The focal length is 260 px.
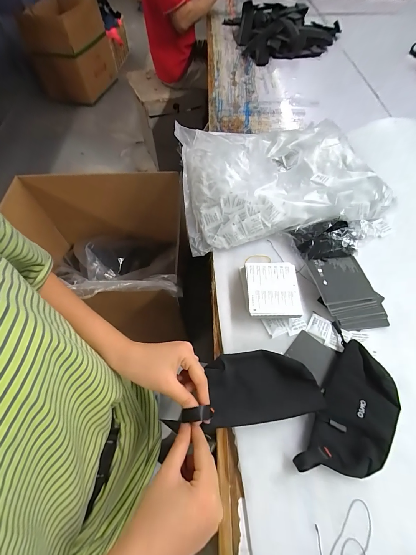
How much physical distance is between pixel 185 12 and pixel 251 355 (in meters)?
1.867

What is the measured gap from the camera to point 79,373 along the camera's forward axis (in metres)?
0.249

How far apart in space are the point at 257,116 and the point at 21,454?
3.380ft

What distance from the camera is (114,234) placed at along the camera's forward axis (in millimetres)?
1142

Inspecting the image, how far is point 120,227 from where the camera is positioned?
3.624 feet

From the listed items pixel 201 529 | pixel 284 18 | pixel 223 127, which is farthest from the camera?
pixel 284 18

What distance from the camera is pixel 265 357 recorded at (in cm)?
39.5

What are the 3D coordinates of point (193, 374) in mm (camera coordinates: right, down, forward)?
(-18, 118, 312)

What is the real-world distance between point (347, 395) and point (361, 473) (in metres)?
0.096

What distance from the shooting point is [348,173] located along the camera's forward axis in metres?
0.620

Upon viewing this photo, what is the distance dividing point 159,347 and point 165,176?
75.6 centimetres

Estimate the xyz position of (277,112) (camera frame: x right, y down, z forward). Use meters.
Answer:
(0.246, -0.587, 0.912)

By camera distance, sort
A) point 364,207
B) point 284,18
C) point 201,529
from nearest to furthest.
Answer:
point 201,529, point 364,207, point 284,18

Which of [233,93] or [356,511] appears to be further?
[233,93]

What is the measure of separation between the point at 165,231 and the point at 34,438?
36.21 inches

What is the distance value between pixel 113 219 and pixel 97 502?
963 mm

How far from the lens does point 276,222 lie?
1.770 ft

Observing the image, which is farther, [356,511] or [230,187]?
[230,187]

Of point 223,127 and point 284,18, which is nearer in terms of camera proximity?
point 223,127

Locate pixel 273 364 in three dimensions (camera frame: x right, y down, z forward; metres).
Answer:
(0.100, 0.133, 0.390)

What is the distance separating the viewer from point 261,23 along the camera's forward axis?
4.695ft

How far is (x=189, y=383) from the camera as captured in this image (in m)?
0.325

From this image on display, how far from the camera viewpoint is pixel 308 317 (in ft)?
1.560
